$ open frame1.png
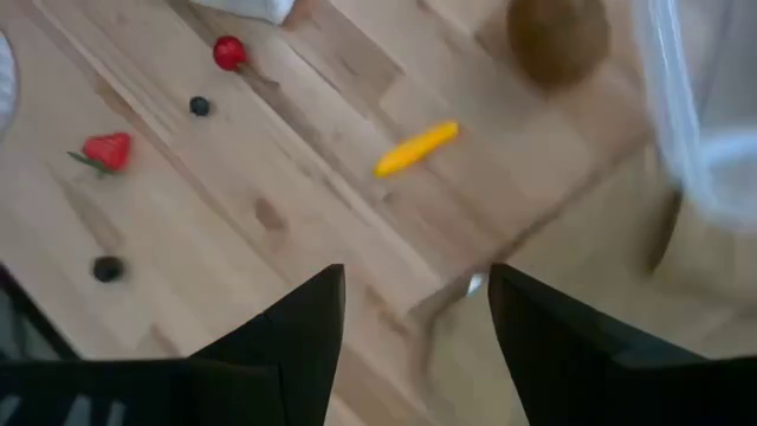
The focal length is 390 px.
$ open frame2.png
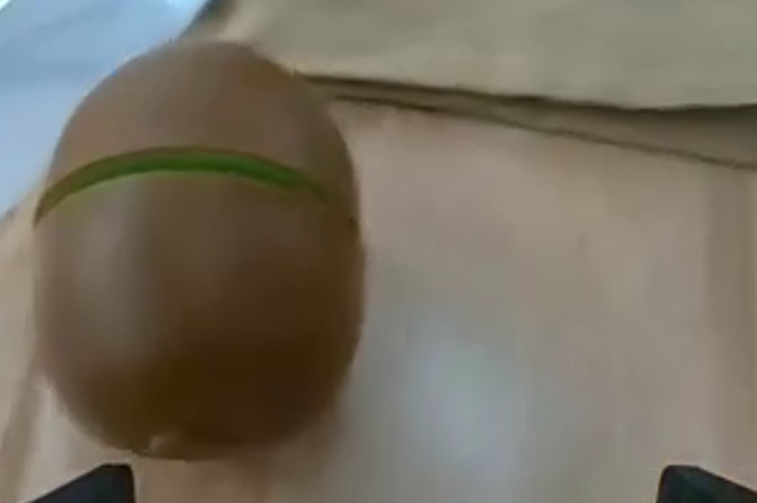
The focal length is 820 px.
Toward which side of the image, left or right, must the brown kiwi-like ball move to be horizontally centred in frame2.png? right
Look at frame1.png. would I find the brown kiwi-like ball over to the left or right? right
